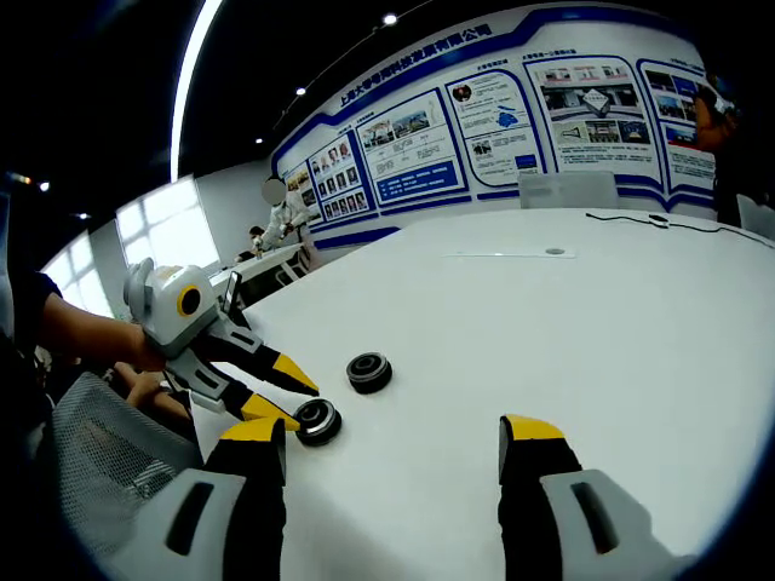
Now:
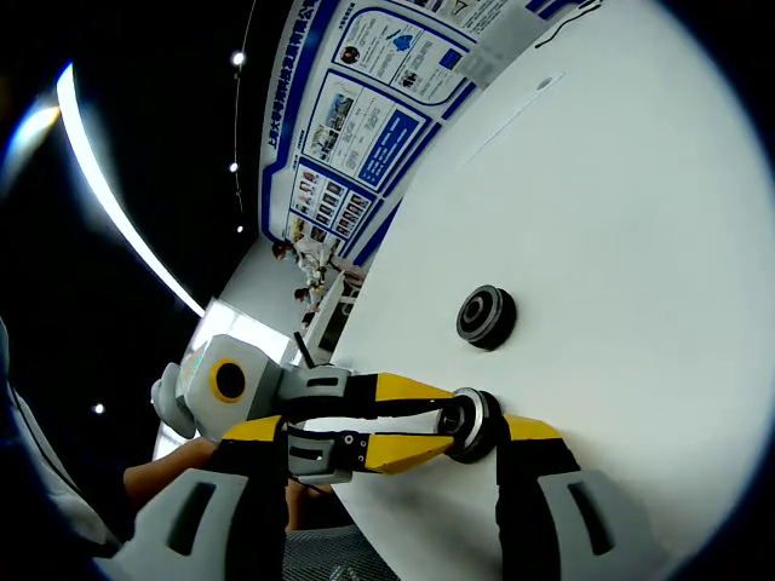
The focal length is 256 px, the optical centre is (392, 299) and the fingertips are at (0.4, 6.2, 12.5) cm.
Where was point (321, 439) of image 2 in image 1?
[220, 377]
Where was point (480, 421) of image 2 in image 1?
[323, 425]
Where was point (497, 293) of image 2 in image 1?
[384, 364]
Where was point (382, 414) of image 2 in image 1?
[268, 380]
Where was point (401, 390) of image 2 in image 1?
[290, 370]
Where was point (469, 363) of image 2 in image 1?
[341, 390]
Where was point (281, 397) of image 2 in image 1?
[209, 332]
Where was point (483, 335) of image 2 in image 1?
[359, 381]
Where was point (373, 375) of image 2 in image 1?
[277, 352]
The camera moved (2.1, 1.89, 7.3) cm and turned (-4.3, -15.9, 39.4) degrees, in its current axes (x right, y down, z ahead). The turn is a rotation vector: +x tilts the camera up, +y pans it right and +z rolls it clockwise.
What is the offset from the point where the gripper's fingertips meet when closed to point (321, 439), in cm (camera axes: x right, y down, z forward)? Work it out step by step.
In image 1: (220, 377)
Lens distortion: too large to triangulate
Depth: about 13.1 cm
Right of the camera: about -4.2 cm
Down from the camera: about 8.3 cm
Offset = (right, down, depth) - fingertips = (-4.2, 8.3, 13.1) - (0.4, 6.2, 12.5) = (-4.6, 2.1, 0.6) cm
Between the fingers? no
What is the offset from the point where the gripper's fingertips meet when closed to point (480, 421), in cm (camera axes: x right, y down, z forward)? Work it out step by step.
In image 1: (323, 425)
Lens distortion: too large to triangulate
Depth: about 11.5 cm
Right of the camera: about 4.5 cm
Down from the camera: about 6.3 cm
Offset = (right, down, depth) - fingertips = (4.5, 6.3, 11.5) - (0.4, 6.2, 12.5) = (4.1, 0.1, -1.0) cm
Between the fingers? maybe
